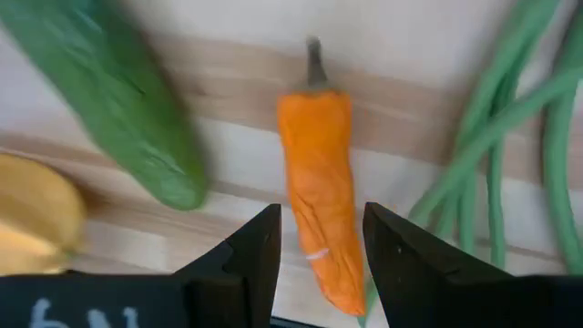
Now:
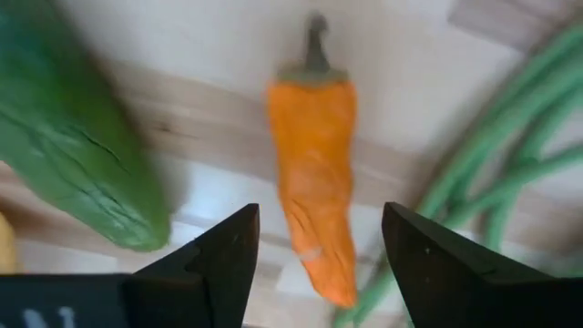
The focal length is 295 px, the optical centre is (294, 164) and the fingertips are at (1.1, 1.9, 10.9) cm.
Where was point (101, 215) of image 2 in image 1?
[152, 170]
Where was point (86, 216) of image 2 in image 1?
[139, 171]
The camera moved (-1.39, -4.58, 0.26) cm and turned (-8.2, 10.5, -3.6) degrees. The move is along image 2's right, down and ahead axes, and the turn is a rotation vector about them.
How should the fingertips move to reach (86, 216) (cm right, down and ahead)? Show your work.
Match in image 1: (139, 171)
Lens distortion: small
Corrected for the turn = (139, 171) rotated by (8.2, -10.5, 3.6) degrees = (61, 114)
Parallax in y = 114 - 216 = -102 px
Pixels from centre = 114 - 164 = -50 px
Depth = (focal length * move down - pixels from centre * move ahead) / parallax = (295 * (-4.58) - (-50) * 0.26) / (-102) = (-1351.1 - (-13)) / (-102) = -1338.1 / (-102) = 13.1 cm
Right of the camera ≈ -9.4 cm
Down from the camera ≈ 2.3 cm
From the fingertips = (right, down, depth) - fingertips = (-9.4, 2.3, 13.1) - (1.1, 1.9, 10.9) = (-10.5, 0.4, 2.2) cm
Between the fingers? no
